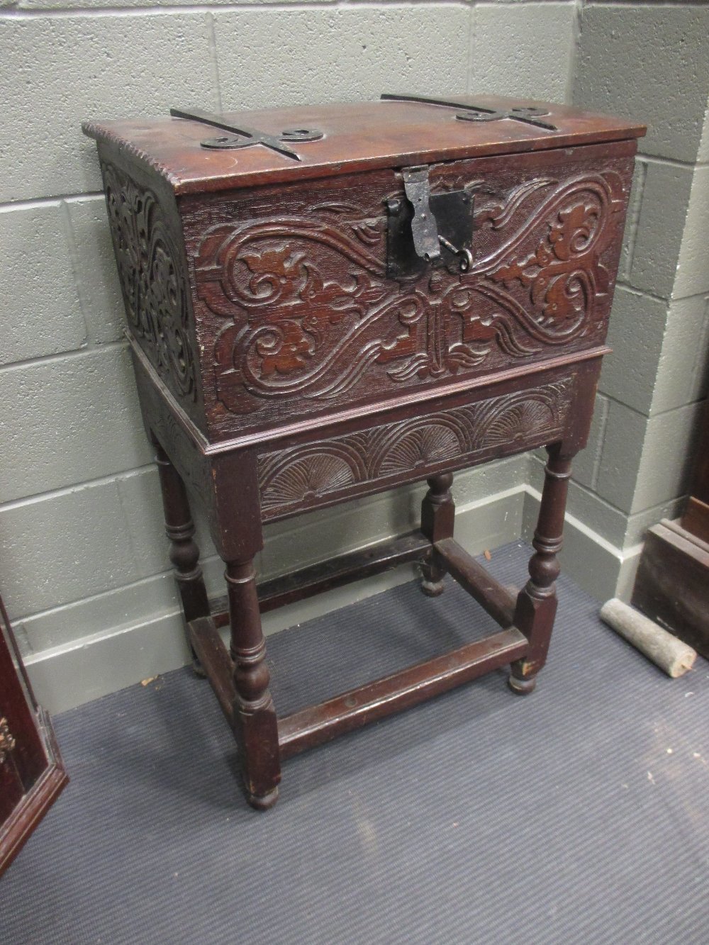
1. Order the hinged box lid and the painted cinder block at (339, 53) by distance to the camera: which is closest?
hinged box lid
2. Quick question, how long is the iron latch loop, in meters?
0.11
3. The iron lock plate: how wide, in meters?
0.13
